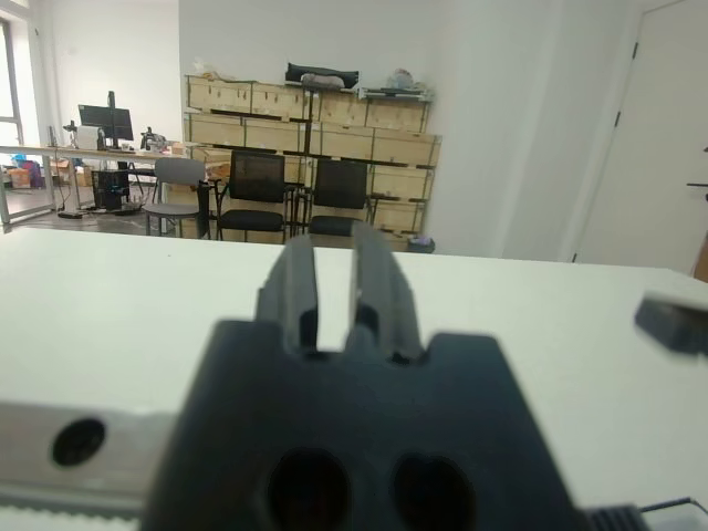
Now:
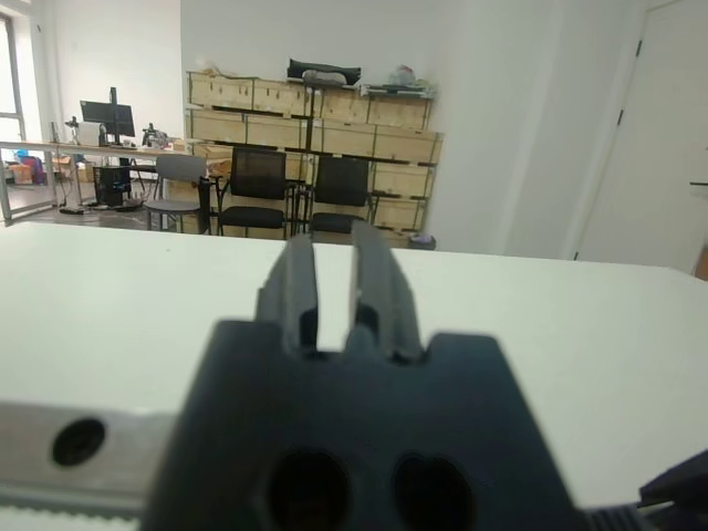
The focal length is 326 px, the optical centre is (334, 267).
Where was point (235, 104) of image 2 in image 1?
[233, 108]
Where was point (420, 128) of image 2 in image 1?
[418, 131]
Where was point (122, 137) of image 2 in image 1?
[120, 141]
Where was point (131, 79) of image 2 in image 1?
[129, 82]
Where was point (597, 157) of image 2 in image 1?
[595, 159]
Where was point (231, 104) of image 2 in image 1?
[230, 108]
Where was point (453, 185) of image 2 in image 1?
[451, 187]
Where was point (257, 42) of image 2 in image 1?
[255, 46]
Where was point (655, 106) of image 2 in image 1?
[652, 108]
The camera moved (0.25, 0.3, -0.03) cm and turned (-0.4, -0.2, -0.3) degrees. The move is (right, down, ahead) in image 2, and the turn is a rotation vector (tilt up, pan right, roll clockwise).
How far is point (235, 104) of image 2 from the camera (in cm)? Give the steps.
In image 1: (233, 108)
Lens distortion: small
Corrected for the turn = (233, 108) rotated by (0.4, 0.2, 0.3) degrees = (235, 105)
Shift in y = 105 − 104 = 1 px, too small to triangulate
Depth ≈ 252.2 cm
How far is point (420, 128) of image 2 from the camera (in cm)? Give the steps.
In image 1: (418, 131)
Lens distortion: small
Corrected for the turn = (418, 131) rotated by (0.4, 0.2, 0.3) degrees = (420, 129)
Shift in y = 129 − 128 = 1 px, too small to triangulate
Depth ≈ 269.0 cm
